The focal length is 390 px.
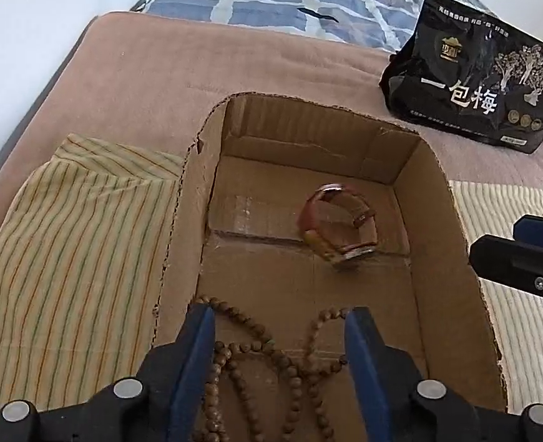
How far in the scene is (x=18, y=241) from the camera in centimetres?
23.0

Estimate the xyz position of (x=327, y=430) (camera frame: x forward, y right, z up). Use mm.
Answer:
(190, 31, -116)

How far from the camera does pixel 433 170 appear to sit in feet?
0.884

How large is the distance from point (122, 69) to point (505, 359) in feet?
1.511

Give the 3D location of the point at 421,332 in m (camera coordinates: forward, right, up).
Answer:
(0.243, 0.103, -0.077)

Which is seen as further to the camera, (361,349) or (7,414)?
(361,349)

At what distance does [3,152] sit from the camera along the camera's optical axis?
299mm

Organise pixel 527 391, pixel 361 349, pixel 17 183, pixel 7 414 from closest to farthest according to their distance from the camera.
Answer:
pixel 7 414, pixel 361 349, pixel 527 391, pixel 17 183

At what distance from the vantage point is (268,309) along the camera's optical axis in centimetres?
23.5

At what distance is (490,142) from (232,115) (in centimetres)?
34.1

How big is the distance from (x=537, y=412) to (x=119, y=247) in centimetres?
24.5

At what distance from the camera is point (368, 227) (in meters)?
0.261

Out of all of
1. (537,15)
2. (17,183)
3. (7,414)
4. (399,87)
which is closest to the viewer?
(7,414)

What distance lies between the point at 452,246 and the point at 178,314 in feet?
0.575

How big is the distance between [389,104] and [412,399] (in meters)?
0.400

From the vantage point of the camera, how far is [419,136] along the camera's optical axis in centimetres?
28.6

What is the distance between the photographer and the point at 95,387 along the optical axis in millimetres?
187

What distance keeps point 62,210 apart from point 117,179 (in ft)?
0.165

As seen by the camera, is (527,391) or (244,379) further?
(527,391)

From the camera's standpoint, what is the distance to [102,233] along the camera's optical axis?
0.817 ft

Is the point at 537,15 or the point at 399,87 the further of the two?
the point at 537,15

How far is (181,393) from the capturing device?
81 millimetres

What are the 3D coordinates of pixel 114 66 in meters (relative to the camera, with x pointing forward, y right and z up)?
(0.382, -0.176, 0.172)
